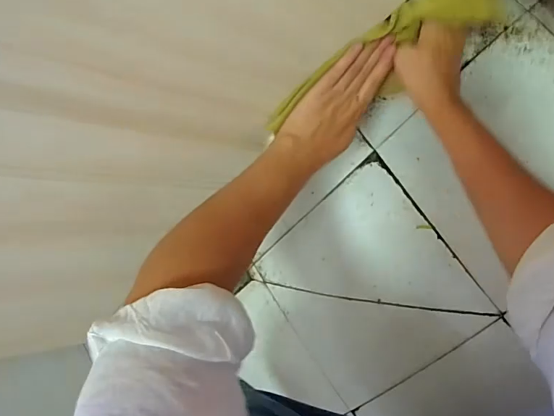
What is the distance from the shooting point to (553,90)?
18.97 inches

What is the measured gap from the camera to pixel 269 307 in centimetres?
76.2

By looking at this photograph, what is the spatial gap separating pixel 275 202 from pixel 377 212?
0.289 meters

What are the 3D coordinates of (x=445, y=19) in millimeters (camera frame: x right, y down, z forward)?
(160, -185, 385)

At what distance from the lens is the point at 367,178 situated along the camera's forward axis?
0.645m

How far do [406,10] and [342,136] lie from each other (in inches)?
5.59

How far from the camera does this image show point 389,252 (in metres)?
0.632

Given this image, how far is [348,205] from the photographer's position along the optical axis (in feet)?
2.188

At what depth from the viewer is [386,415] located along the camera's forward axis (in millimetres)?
635

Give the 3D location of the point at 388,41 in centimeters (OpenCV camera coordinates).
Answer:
(10.9, -16.8, 41.7)

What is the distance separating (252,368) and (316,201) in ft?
1.123

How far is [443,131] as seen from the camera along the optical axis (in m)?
0.379

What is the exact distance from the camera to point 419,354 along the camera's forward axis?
60.3cm

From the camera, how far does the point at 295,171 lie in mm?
405

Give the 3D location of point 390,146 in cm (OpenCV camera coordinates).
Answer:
(16.3, -8.8, 62.1)
